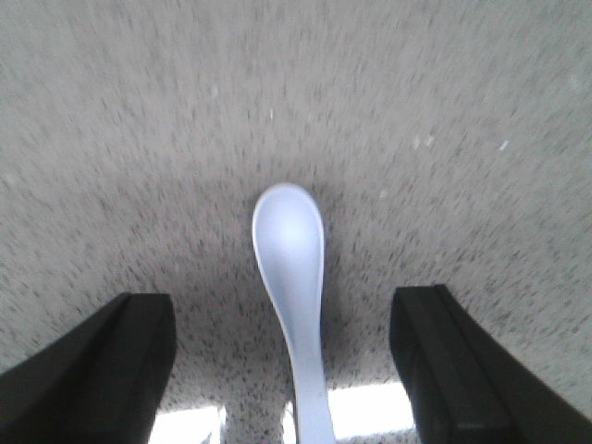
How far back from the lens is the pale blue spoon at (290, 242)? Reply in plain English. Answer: The depth is 0.237m.
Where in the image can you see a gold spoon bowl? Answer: I don't see a gold spoon bowl.
